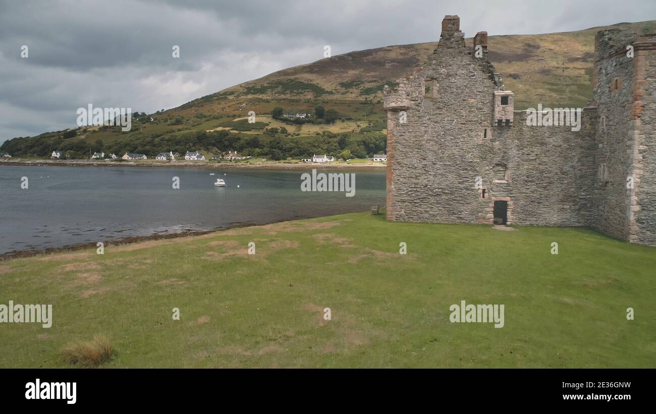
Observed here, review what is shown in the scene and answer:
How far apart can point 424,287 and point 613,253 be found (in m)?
10.6

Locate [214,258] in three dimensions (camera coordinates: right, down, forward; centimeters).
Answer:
(-560, 254, 1934)

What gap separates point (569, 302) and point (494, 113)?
15174mm

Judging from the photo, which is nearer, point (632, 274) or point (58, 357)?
point (58, 357)

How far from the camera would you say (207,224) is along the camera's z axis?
4056 centimetres

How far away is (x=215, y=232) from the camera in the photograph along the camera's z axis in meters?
30.2

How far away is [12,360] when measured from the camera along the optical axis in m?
9.59

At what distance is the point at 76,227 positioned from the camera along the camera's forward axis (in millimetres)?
38906

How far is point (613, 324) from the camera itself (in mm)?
11867

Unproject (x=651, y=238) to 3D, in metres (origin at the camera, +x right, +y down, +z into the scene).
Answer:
(16.83, 1.65, 20.34)

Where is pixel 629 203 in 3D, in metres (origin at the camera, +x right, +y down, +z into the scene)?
(15.93, -0.16, 20.67)

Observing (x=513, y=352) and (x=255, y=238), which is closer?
(x=513, y=352)

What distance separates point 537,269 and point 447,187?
1046 cm

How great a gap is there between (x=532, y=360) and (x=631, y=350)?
9.74ft

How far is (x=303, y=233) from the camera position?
83.4 ft

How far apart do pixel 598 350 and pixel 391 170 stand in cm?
1845

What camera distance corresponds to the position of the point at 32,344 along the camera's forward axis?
1057 centimetres

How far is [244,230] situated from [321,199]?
33.2m

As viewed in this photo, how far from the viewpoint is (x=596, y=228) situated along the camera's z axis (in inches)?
981

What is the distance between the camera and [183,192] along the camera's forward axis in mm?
73375

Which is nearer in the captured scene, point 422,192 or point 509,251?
point 509,251
